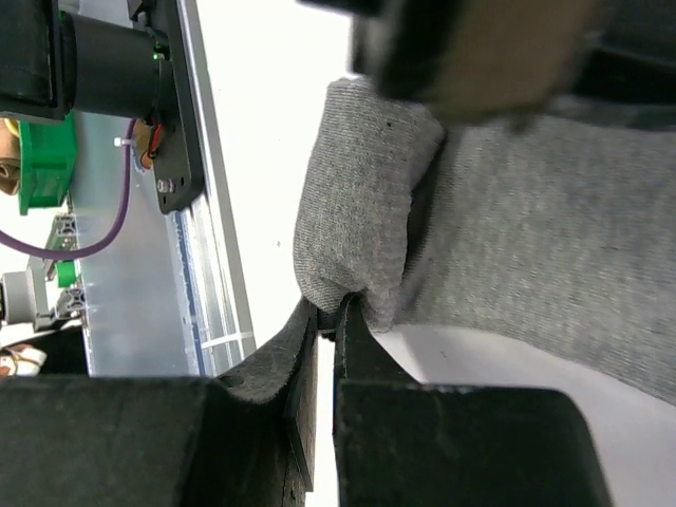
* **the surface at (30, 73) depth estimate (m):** 0.243
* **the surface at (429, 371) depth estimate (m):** 0.152
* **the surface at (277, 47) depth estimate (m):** 0.212
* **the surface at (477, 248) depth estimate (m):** 0.133
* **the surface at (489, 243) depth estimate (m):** 0.130
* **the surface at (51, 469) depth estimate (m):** 0.030
